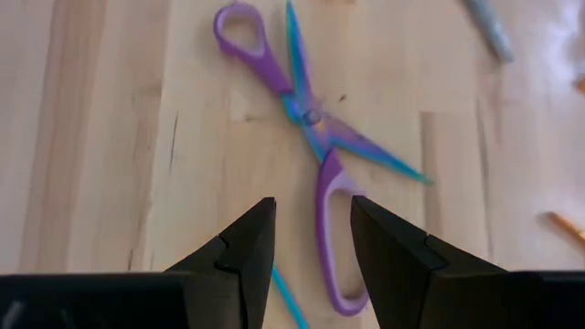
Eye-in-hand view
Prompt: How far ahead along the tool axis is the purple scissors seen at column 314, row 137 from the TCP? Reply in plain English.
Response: Along the gripper's pointing direction, the purple scissors seen at column 314, row 137 lies ahead of the fingertips by 9.5 centimeters.

